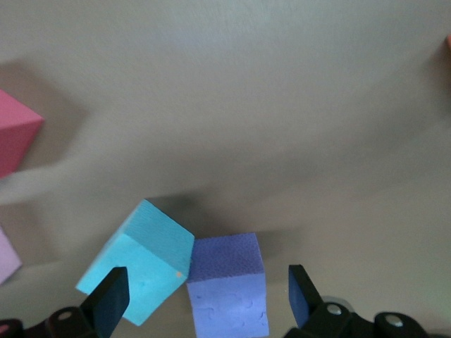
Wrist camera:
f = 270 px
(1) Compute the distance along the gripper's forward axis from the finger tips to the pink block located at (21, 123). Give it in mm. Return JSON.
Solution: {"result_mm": 44}
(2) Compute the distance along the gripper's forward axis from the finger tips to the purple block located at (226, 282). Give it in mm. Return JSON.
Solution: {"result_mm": 31}
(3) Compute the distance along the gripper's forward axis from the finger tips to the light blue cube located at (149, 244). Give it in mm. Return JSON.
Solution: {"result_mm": 31}
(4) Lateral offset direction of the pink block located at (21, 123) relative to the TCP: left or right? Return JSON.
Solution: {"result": "left"}
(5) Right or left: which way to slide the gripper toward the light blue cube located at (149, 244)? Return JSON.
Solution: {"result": "left"}
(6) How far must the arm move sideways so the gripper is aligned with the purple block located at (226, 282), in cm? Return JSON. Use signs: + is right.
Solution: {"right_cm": 1.1}
